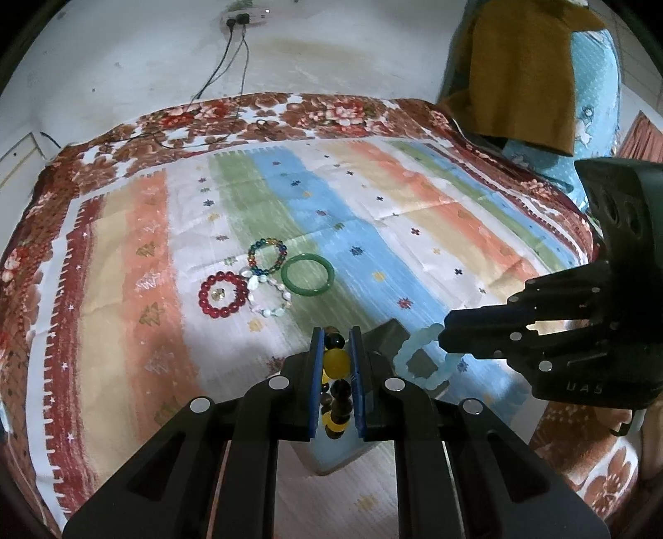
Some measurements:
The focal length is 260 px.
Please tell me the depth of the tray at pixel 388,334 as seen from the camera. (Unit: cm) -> 24.4 cm
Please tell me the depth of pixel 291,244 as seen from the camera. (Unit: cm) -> 39.8 cm
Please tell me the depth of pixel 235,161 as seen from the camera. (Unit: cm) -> 56.7 cm
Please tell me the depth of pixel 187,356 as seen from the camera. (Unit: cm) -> 24.4 cm
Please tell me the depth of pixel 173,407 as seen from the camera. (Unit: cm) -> 19.7 cm
